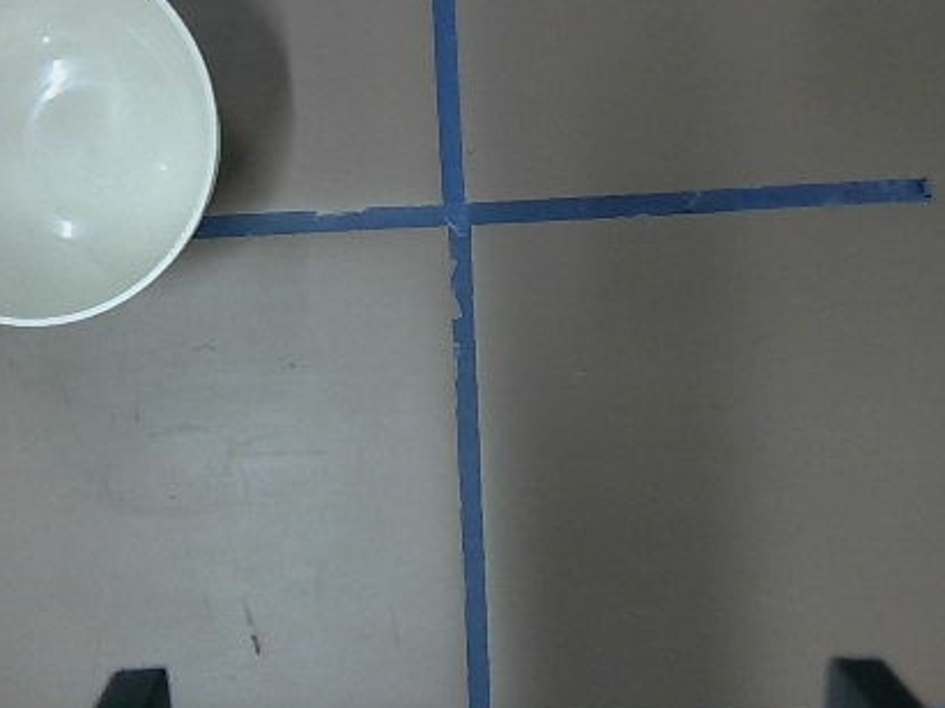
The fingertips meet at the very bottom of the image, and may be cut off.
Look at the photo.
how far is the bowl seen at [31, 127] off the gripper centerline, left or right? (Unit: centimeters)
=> 18 cm left.
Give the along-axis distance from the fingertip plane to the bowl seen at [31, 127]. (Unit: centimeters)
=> 33 cm.
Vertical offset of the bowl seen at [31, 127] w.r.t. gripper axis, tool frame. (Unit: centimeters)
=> 10 cm up.
